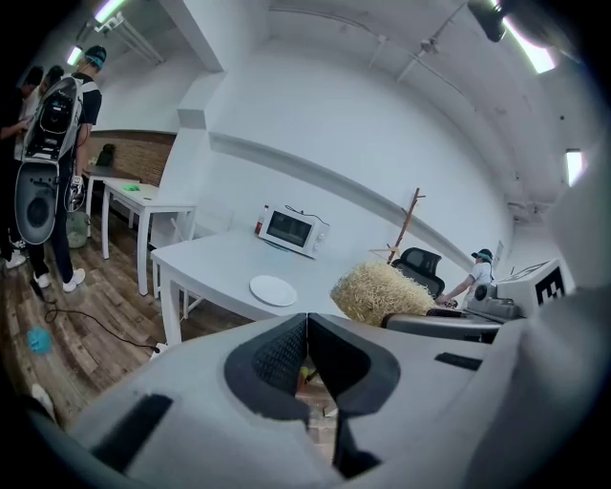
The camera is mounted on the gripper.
Is the surface at (283, 173) more distant from the camera than 0.6 metres? True or false? true
The surface at (412, 241) — depth? approximately 1.47 metres
Tell me the distance from the viewpoint to the surface at (249, 166). approximately 1.28 metres
Tell me the distance from the viewpoint to the surface at (383, 160). approximately 1.17 metres
